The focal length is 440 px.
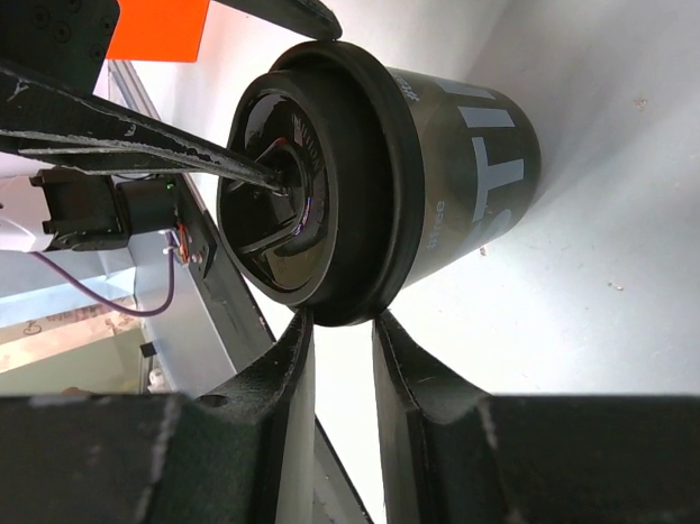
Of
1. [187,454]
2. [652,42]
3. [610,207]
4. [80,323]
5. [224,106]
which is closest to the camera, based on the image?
[187,454]

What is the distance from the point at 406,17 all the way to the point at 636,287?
0.518ft

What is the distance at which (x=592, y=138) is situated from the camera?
15.8 centimetres

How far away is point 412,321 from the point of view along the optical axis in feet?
0.85

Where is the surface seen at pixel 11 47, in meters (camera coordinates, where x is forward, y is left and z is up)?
(0.134, 0.103, 0.065)

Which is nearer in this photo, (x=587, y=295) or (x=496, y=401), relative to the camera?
(x=496, y=401)

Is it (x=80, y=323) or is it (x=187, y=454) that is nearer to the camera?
(x=187, y=454)

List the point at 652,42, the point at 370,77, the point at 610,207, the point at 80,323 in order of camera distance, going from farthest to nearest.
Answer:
the point at 80,323, the point at 610,207, the point at 652,42, the point at 370,77

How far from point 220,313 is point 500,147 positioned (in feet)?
1.42

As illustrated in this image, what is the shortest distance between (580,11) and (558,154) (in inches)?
1.92

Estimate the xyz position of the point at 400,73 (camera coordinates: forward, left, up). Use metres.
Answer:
(0.129, -0.015, 0.056)

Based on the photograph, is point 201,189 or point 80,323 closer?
point 201,189

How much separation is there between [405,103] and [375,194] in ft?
0.08

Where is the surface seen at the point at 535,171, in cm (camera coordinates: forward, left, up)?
(16.7, -7.1, 3.5)

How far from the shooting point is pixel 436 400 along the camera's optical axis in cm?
7.3

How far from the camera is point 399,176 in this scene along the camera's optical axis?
0.11 meters

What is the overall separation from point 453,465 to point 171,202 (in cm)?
53.5

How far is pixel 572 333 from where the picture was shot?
0.596 feet

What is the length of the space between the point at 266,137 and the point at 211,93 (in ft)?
0.99

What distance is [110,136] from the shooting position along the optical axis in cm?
11.6

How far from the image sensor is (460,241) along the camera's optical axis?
144mm

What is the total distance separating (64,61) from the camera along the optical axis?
150 mm

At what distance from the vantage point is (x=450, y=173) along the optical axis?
126 millimetres
